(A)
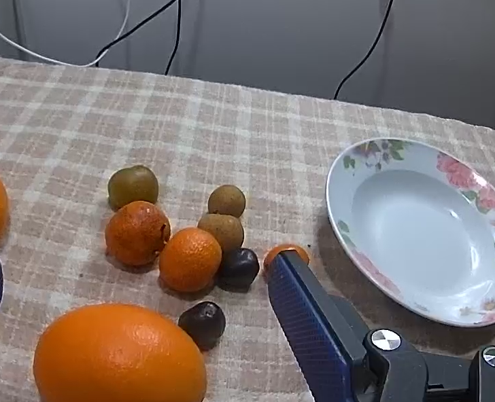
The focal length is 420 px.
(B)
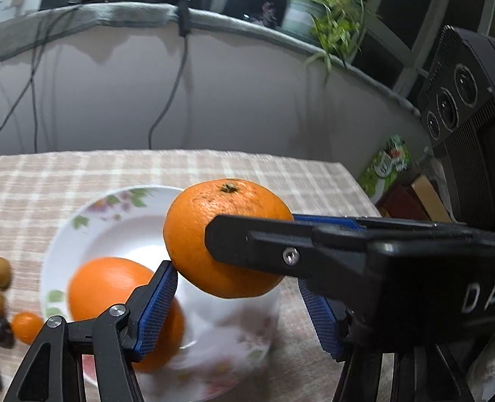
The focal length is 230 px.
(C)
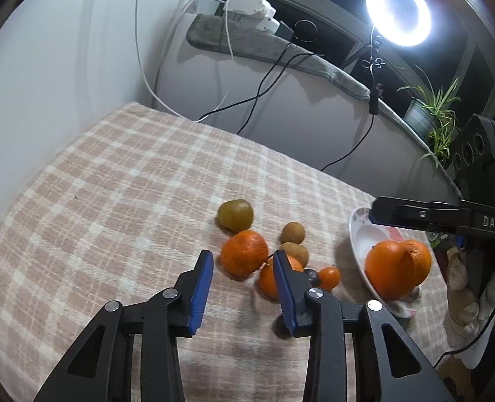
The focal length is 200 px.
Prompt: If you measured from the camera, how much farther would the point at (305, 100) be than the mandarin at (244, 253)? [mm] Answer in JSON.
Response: {"estimate_mm": 264}

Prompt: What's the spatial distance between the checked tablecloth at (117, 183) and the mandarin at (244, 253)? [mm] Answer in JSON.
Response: {"estimate_mm": 145}

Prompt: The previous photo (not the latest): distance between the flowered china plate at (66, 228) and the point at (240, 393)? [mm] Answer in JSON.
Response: {"estimate_mm": 183}

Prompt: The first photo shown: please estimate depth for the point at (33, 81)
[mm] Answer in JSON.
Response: {"estimate_mm": 367}

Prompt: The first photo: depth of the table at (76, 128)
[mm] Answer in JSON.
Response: {"estimate_mm": 329}

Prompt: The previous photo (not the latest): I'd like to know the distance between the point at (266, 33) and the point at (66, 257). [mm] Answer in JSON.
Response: {"estimate_mm": 446}

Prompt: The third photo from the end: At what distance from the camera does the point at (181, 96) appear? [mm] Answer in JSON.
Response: {"estimate_mm": 387}

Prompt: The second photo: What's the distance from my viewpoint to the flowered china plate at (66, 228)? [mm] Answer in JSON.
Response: {"estimate_mm": 141}

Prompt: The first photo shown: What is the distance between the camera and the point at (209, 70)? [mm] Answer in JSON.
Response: {"estimate_mm": 574}

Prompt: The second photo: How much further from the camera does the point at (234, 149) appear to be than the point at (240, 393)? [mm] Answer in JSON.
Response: {"estimate_mm": 407}

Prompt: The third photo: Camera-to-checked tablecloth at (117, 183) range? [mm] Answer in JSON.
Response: {"estimate_mm": 173}

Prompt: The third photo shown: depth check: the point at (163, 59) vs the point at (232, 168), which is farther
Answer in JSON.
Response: {"estimate": "point at (163, 59)"}

